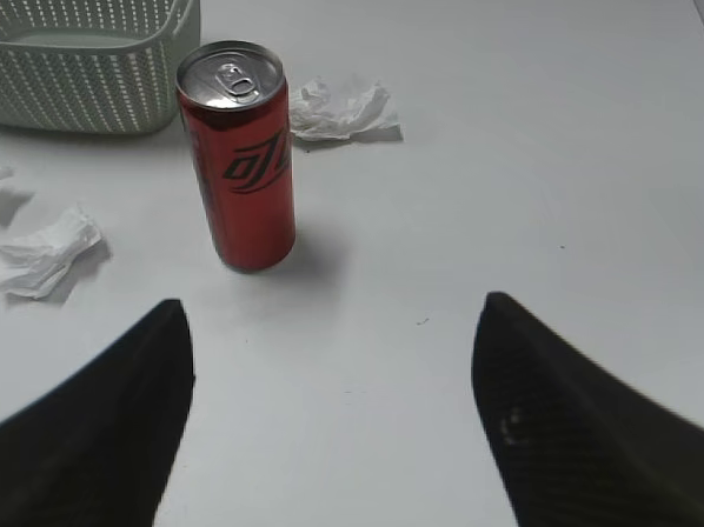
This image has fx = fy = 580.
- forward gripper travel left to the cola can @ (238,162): 7.4 in
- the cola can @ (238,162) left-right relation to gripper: left
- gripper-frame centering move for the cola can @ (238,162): left 1.9 in; down 0.9 in
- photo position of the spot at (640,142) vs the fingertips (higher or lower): higher
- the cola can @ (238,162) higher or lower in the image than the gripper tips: higher
